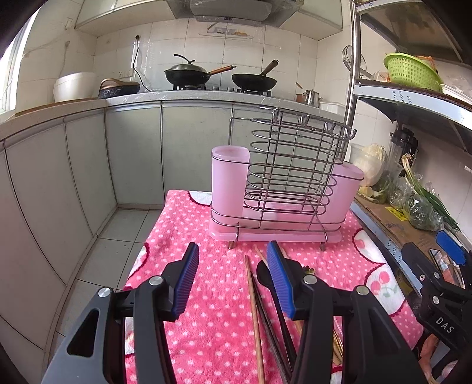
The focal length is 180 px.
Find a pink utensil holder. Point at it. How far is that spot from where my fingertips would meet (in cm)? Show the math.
Where the fingertips would meet: at (234, 247), depth ~ 13.1 cm
Pink utensil holder: at (230, 165), depth ~ 26.1 cm
Ahead = object depth - fingertip depth = 26.1 - 13.1 = 13.0 cm
Right of the fingertips ~ -0.6 cm
Down from the fingertips ~ -8.5 cm
Straight-line distance = sqrt(ahead**2 + right**2 + down**2) = sqrt(13.0**2 + (-0.6)**2 + (-8.5)**2) = 15.5 cm
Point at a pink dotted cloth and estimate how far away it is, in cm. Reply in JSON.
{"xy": [210, 341], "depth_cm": 17.2}
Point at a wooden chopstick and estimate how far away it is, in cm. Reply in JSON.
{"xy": [253, 305], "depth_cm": 22.2}
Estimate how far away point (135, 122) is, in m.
0.860
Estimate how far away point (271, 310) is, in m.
0.220
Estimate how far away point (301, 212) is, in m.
0.331
